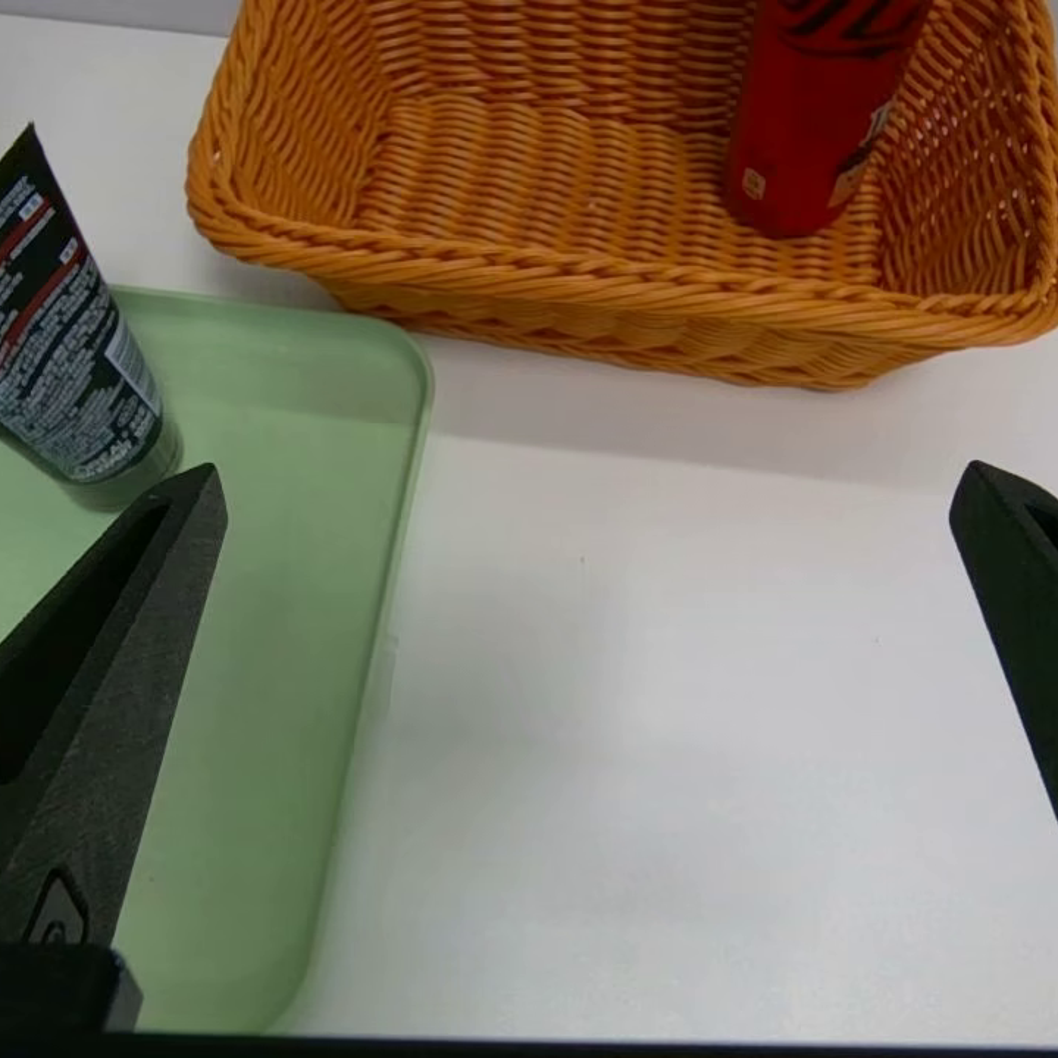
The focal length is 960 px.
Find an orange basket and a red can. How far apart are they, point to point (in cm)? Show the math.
Orange basket: at (459, 149), depth ≈ 42.8 cm
Red can: at (830, 46), depth ≈ 31.6 cm
Offset in the image plane ≈ 13.0 cm
Depth offset = 42.8 - 31.6 = 11.2 cm
Straight-line distance = sqrt(offset in the image plane^2 + depth offset^2) = sqrt(13.0^2 + 11.2^2) = 17.2 cm
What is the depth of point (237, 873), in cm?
30.6
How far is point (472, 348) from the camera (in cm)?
39.5
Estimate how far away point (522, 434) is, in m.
0.379
